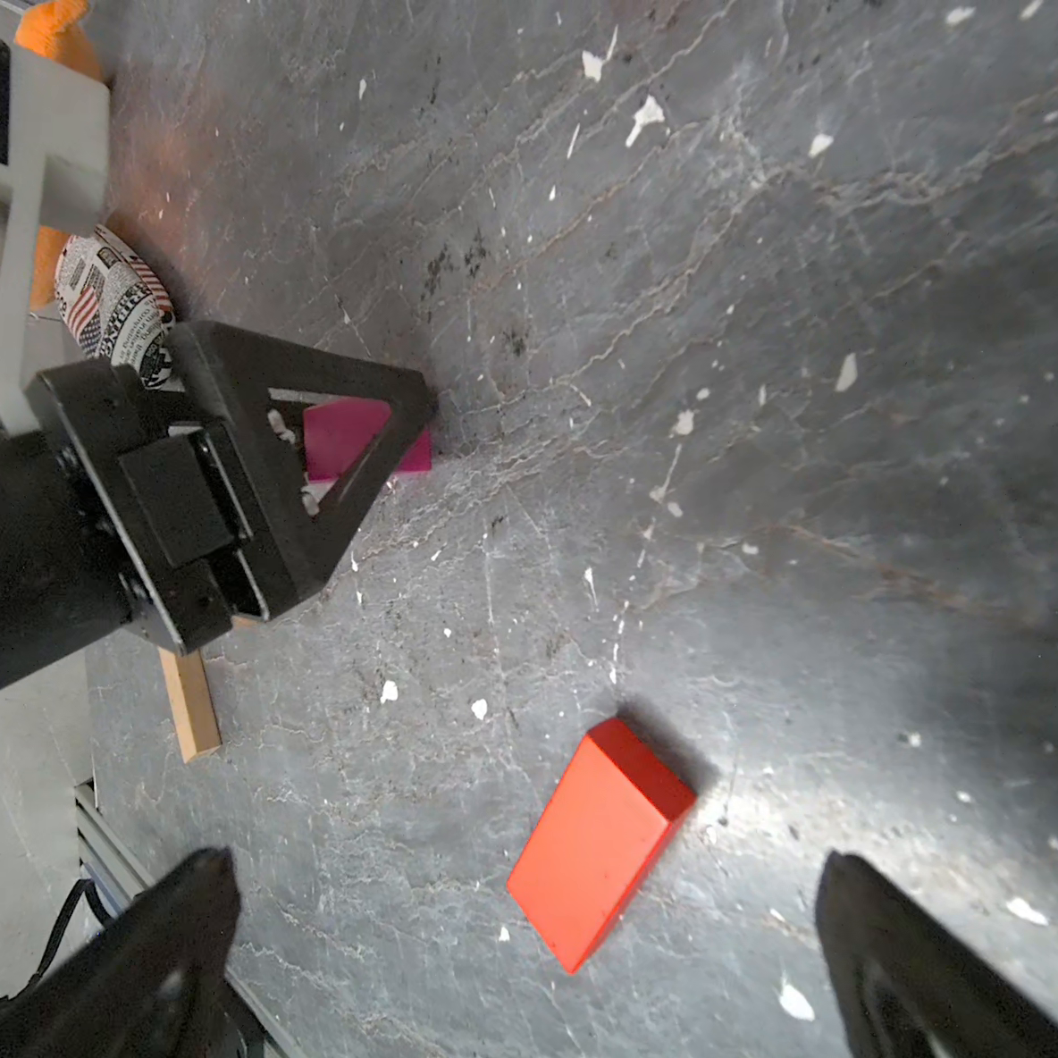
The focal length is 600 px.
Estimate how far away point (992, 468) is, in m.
0.11
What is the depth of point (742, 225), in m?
0.14
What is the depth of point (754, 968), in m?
0.15
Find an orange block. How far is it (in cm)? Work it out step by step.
Position in the image: (617, 810)
Endpoints: (543, 813), (642, 878)
Span in pixels = √((642 − 543)² + (878 − 813)²) = 118 px
Physical span ≈ 3.1 cm
Depth = focal length × physical span / span in pixels = 600 × 3.1 / 118 = 15.8 cm
